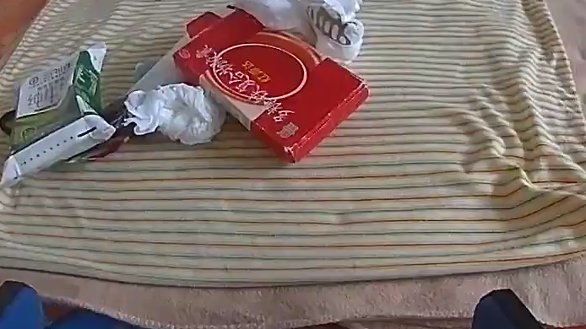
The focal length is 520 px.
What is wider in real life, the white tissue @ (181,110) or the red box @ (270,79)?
red box

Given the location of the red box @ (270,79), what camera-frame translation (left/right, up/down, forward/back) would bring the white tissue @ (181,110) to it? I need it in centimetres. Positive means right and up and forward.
[6, 2, -1]

